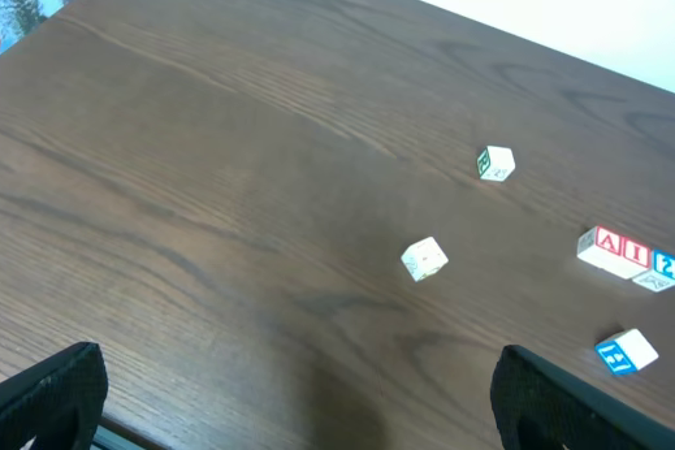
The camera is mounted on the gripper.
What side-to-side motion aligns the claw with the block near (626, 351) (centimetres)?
31.3 cm to the right

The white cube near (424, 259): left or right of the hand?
right

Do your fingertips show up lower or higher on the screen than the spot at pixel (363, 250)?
lower

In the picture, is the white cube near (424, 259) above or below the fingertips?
above

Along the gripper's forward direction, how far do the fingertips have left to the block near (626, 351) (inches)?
9.0 in

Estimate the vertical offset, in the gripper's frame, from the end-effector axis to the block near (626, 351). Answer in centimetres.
21.8 cm down

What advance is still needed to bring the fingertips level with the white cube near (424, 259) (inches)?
11.5 in

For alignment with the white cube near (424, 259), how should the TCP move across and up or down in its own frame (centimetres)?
12.9 cm to the right / 15.4 cm down

